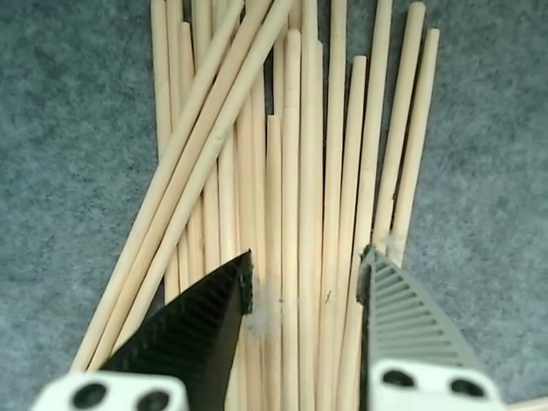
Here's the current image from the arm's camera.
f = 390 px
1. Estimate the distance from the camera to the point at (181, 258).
approx. 5.3 inches
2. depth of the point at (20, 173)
approx. 5.5 inches
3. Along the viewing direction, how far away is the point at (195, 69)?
approx. 5.0 inches
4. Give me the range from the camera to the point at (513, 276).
approx. 5.6 inches
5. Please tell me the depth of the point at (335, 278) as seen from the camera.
approx. 5.2 inches
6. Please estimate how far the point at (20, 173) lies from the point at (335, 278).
approx. 4.6 inches
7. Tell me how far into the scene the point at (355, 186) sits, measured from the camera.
approx. 5.1 inches
